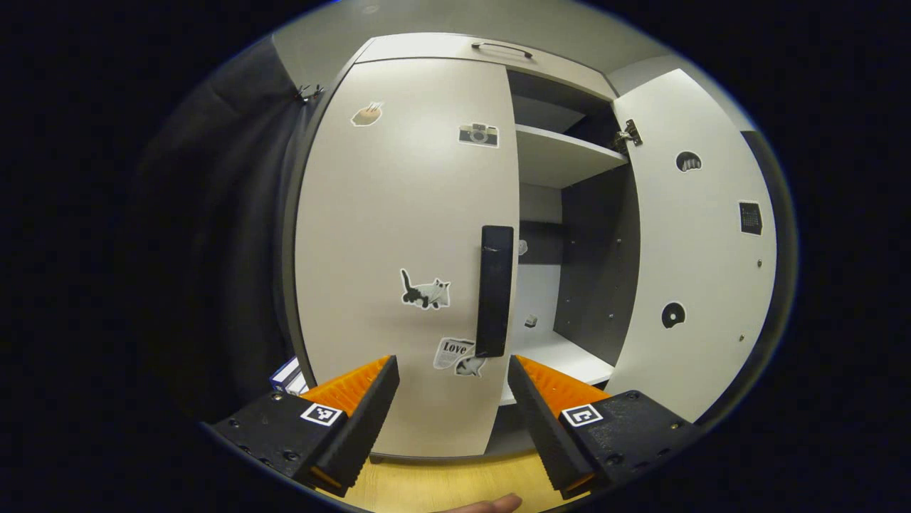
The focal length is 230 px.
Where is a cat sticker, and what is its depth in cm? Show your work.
Position in the image: (428, 296)
Edge pixels: (402, 286), (449, 299)
Size in the image = √((449 − 402)² + (299 − 286)²) = 49 px
Physical size ≈ 5.1 cm
Depth = focal length × physical size ÷ size in the image = 230 × 5.1 ÷ 49 = 23.9 cm
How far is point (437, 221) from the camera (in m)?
0.228
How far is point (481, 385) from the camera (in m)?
0.249
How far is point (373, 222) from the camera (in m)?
0.221
